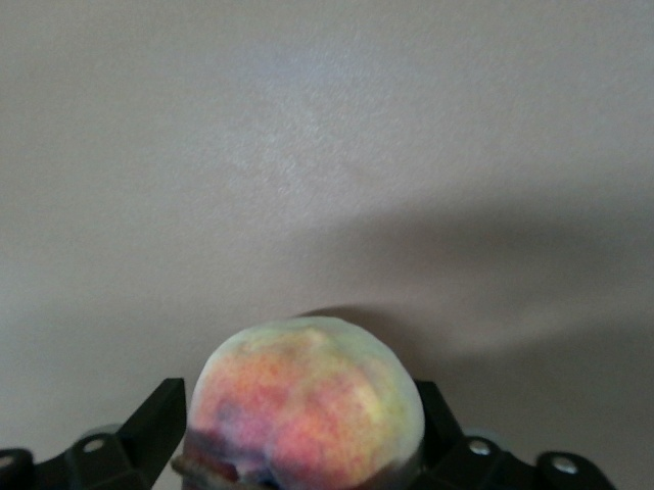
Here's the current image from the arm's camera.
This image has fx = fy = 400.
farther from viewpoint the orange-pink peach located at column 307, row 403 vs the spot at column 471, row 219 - the spot at column 471, row 219
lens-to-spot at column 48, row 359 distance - 0.19m
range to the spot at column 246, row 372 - 0.12m
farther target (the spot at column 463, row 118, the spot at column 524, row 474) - the spot at column 463, row 118
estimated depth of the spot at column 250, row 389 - 0.11m
